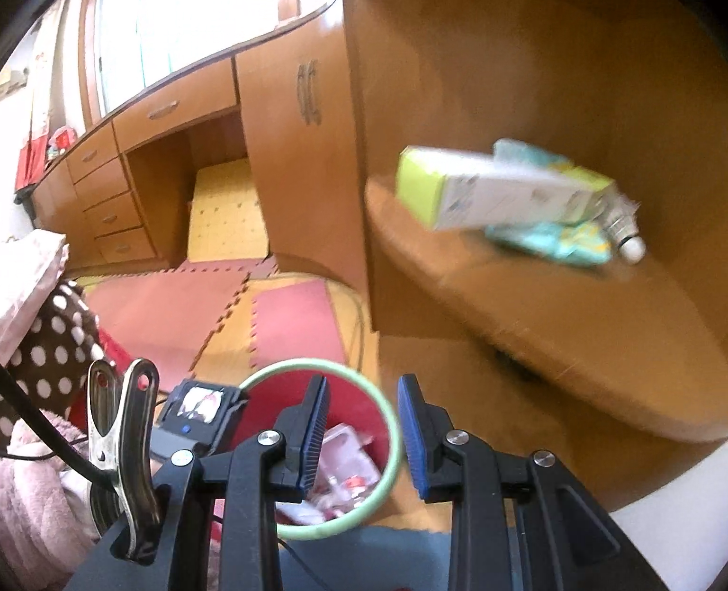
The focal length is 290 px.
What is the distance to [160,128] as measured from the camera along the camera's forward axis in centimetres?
68.4

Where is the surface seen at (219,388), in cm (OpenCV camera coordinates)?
(-17.9, 11.2, 31.5)

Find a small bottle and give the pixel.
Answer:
(626,231)

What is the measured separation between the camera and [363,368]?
0.714m

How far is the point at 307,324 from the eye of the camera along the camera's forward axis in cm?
84.0

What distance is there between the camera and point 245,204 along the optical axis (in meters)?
1.137

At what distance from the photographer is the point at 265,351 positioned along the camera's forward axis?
76.9 cm

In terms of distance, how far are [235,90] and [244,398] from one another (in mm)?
801

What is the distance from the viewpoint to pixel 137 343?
799 mm

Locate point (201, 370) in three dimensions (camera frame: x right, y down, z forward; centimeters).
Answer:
(-46.9, 21.0, 72.9)

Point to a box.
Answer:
(498, 198)

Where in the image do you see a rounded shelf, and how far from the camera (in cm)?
(579,331), 15.3 cm

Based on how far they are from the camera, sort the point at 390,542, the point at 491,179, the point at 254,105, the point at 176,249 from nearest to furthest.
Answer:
the point at 491,179, the point at 390,542, the point at 254,105, the point at 176,249

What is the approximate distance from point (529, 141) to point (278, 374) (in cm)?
50.3

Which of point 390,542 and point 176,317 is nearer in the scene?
point 390,542

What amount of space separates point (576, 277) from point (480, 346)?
408 millimetres

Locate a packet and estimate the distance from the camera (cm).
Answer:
[555,241], 20.5 cm

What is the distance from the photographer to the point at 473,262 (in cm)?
21.9

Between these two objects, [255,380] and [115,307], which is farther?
[115,307]

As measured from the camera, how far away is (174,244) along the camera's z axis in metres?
1.136

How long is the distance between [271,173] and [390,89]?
0.544 meters
